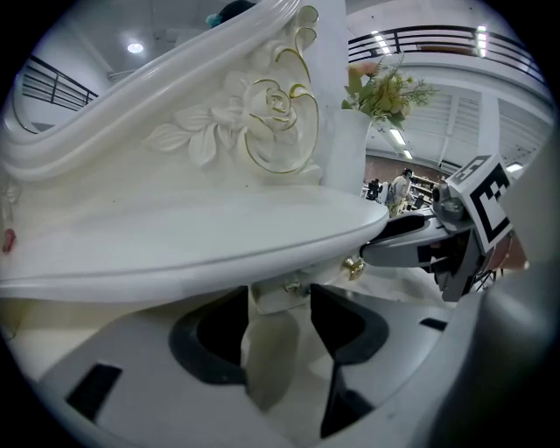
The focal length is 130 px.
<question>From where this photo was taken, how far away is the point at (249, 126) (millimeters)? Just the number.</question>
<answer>123</answer>
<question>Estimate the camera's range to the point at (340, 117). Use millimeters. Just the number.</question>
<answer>188</answer>
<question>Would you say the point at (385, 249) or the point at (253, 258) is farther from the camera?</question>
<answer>point at (385, 249)</answer>
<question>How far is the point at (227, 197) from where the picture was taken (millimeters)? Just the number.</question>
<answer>114</answer>
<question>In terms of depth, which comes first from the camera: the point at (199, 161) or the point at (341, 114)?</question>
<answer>point at (199, 161)</answer>
